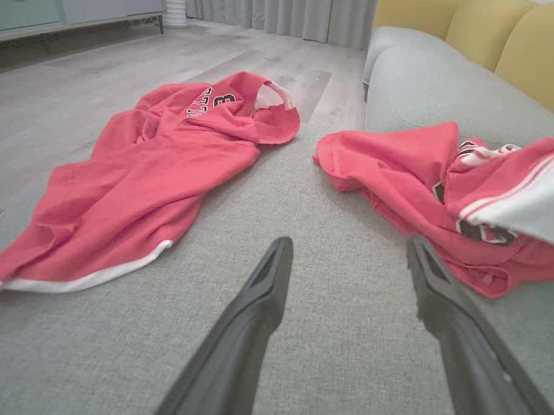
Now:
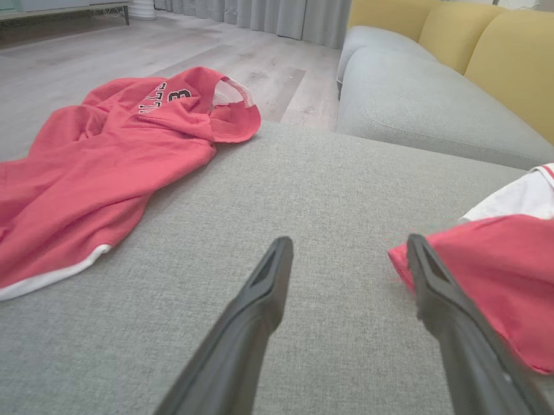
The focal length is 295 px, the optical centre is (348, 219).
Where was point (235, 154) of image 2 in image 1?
[278, 155]
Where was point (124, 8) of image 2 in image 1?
[158, 17]
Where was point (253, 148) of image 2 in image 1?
[294, 150]
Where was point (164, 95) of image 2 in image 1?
[210, 100]
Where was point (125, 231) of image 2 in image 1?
[184, 227]
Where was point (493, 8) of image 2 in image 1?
[524, 3]
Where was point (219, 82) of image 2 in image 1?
[262, 86]
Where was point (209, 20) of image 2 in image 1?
[238, 27]
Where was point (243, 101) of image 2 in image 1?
[283, 104]
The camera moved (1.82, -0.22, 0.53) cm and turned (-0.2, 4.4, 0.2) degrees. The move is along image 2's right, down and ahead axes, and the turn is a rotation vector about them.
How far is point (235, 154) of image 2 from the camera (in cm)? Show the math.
In image 1: (278, 155)
Lens distortion: small
Corrected for the turn = (278, 155) rotated by (0.2, -4.4, -0.2) degrees = (253, 153)
Shift in x = 253 - 235 = 18 px
Pixels from centre = 253 - 348 = -95 px
Depth = (focal length × move right - pixels from centre × move ahead) / shift = (295 × 1.82 - (-95) × 0.53) / 18 = (536.9 - (-50.35)) / 18 = 587.25 / 18 = 32.6 cm
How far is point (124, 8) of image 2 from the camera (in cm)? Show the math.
In image 1: (158, 17)
Lens distortion: too large to triangulate
Depth by eye ≈ 224.5 cm
